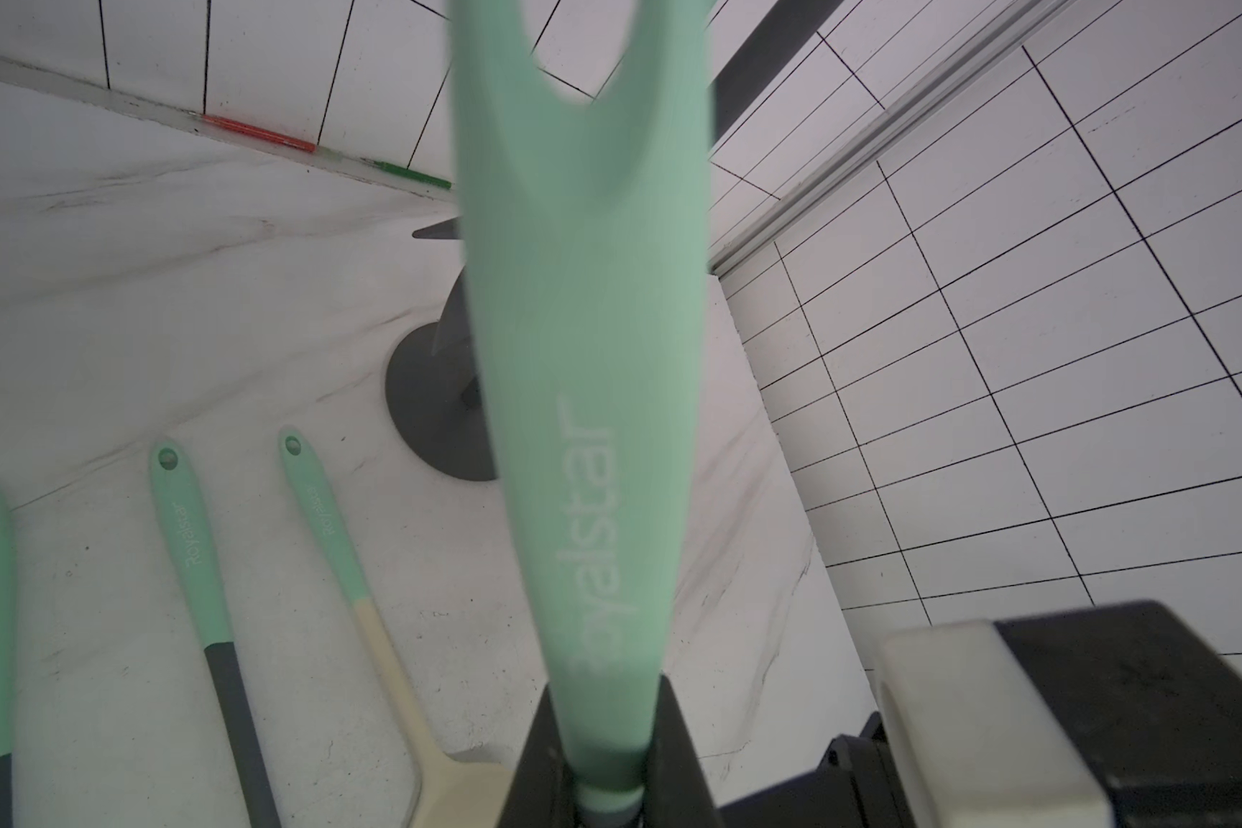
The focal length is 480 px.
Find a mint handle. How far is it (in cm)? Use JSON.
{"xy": [184, 523], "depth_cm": 26.4}
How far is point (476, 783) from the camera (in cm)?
31.3
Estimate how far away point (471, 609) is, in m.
0.354
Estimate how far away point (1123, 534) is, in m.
0.474
